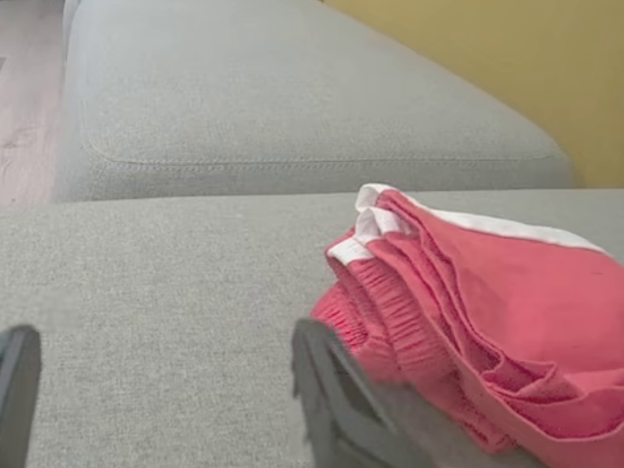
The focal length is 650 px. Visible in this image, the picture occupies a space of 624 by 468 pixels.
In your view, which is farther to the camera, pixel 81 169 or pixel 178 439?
pixel 81 169

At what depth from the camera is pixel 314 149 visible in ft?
2.254

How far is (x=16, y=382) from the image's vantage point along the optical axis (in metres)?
0.083

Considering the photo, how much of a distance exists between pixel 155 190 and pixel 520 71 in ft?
1.795

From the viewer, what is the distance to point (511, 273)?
0.971ft

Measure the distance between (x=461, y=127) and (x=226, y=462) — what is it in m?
0.589

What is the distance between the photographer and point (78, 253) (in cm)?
37.4

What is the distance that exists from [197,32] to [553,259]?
2.660ft

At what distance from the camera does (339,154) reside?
2.265ft

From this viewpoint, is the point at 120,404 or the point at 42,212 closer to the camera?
the point at 120,404

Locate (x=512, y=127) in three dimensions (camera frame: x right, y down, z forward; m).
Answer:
(0.219, -0.118, 0.805)

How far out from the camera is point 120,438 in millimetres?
245

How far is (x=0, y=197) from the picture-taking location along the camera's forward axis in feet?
4.024

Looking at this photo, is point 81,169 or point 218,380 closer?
point 218,380

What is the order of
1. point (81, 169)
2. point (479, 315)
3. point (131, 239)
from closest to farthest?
point (479, 315), point (131, 239), point (81, 169)

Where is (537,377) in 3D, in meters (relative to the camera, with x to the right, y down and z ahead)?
(0.070, 0.046, 0.221)

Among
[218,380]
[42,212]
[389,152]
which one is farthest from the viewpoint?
[389,152]

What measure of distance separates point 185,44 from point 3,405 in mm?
906

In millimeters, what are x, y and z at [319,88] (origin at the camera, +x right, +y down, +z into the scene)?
(6, -167, 781)

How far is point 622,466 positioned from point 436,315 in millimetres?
74

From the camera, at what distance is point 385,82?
2.780 ft

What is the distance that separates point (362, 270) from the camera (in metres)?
0.288

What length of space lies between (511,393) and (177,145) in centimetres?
49.2
